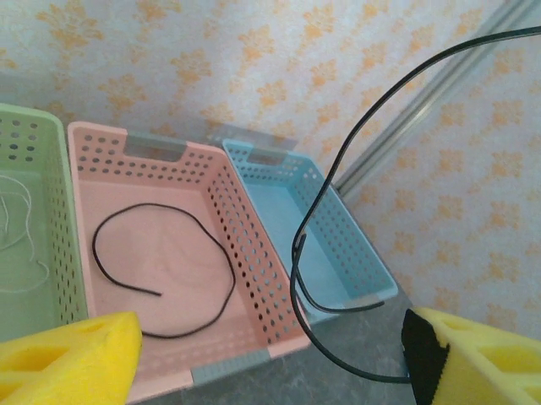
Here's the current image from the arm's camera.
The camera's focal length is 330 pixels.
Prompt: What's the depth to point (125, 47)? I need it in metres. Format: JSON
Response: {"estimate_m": 0.388}

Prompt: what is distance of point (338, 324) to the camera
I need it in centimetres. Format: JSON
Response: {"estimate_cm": 50.1}

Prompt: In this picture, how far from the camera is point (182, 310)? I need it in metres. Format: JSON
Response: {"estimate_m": 0.375}

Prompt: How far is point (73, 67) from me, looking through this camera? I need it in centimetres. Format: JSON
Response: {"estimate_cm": 38.0}

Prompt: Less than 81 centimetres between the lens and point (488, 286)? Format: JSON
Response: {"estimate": true}

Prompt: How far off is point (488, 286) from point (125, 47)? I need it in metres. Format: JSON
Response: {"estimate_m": 0.708}

